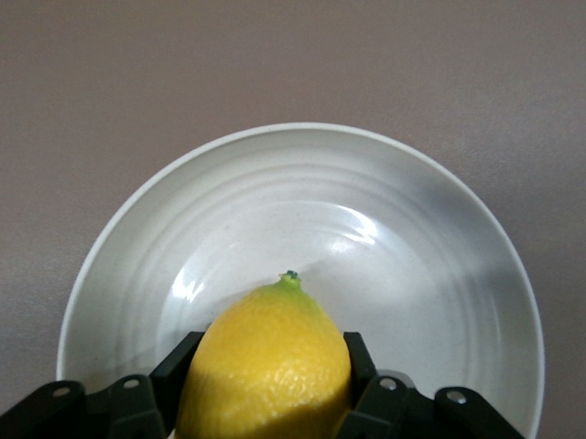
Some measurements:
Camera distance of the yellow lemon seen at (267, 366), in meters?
The z-distance from the camera to the yellow lemon seen at (267, 366) is 0.109 meters.
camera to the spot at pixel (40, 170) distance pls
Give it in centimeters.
The spot at pixel (40, 170) lies at roughly 16.2 centimeters from the camera.
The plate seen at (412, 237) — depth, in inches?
Along the camera's viewing axis, the plate seen at (412, 237) is 6.3 inches out.
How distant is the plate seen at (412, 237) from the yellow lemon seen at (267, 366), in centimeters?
The segment joining the yellow lemon seen at (267, 366) and the plate seen at (412, 237) has a length of 8.9 centimeters.
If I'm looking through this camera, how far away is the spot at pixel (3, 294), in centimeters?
Looking through the camera, the spot at pixel (3, 294) is about 15.8 centimeters away.
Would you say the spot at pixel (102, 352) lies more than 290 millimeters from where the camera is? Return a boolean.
false
